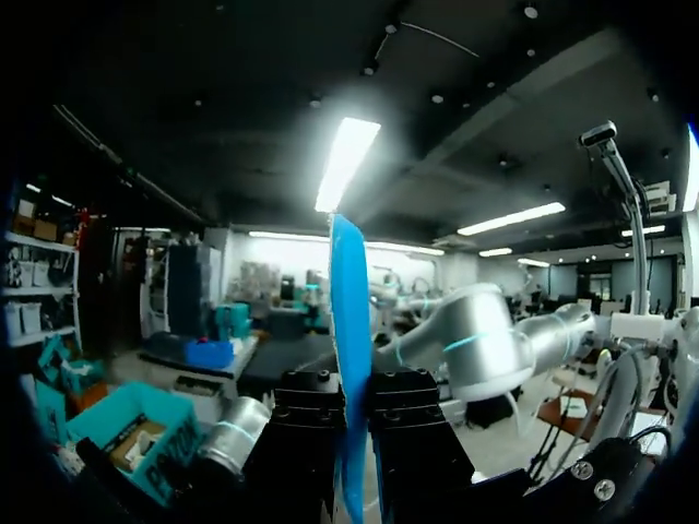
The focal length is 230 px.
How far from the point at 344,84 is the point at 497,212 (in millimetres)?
4526

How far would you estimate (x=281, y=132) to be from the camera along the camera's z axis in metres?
2.44

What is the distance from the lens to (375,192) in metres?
4.57

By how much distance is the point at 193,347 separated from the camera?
3.759 feet

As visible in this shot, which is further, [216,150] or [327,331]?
[216,150]

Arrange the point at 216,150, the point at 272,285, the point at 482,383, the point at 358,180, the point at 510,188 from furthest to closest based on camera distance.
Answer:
the point at 272,285 > the point at 358,180 > the point at 510,188 > the point at 216,150 > the point at 482,383

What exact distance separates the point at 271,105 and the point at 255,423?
306.8cm

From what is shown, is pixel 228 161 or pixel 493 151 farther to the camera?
pixel 228 161

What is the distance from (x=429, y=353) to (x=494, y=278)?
789.5 cm

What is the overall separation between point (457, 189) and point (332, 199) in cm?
260.5

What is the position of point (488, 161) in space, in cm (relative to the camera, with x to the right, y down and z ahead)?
(212.3, -180.9, 305.7)

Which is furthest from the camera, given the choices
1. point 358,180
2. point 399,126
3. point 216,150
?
point 358,180

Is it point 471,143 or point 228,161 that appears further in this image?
point 228,161

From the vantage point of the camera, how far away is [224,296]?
586.3 cm

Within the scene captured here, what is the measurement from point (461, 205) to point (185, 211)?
652.6 cm

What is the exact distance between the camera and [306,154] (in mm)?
3465

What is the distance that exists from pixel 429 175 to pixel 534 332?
3981 mm

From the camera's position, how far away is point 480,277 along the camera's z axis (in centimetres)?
694.9

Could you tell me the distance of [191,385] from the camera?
1.31 m

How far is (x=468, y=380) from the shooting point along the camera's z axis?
0.906 feet

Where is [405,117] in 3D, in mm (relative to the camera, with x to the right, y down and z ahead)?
(573, -1913, 2375)

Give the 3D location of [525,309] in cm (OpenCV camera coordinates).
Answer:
(303.7, 70.9, 338.5)

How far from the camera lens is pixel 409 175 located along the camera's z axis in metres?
3.20
